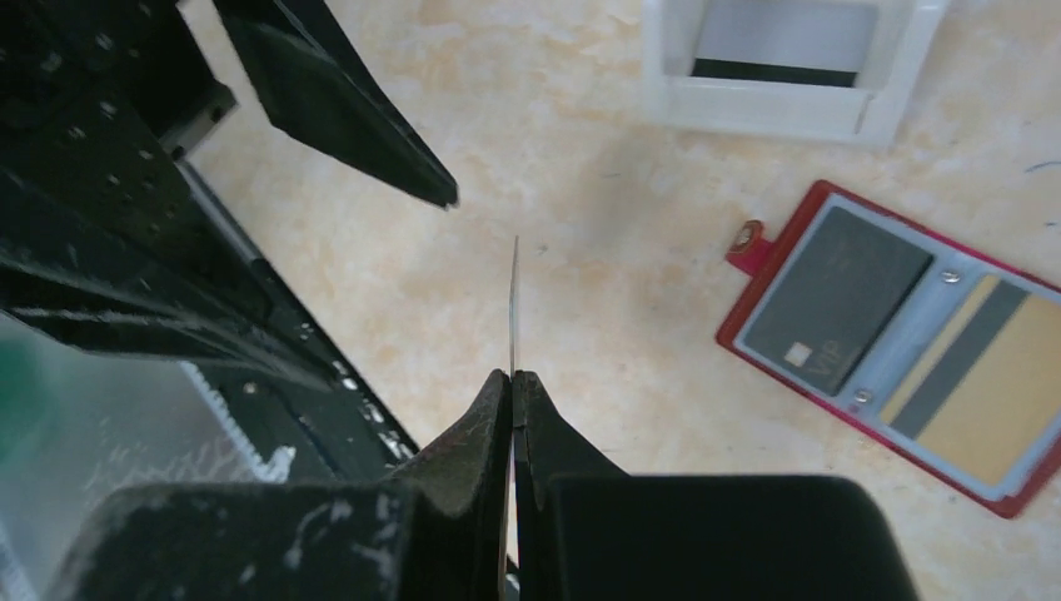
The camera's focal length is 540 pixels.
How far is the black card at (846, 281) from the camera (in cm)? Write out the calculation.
Physical size ≈ 8.5 cm
Edge pixels: (784, 369), (883, 231)
Size in pixels = sqrt((883 - 784)^2 + (369 - 231)^2) = 170 px
Distance = focal length * physical size / size in pixels = 540 * 8.5 / 170 = 27.0 cm
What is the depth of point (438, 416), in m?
0.385
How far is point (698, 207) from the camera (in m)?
0.316
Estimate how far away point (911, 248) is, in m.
0.266
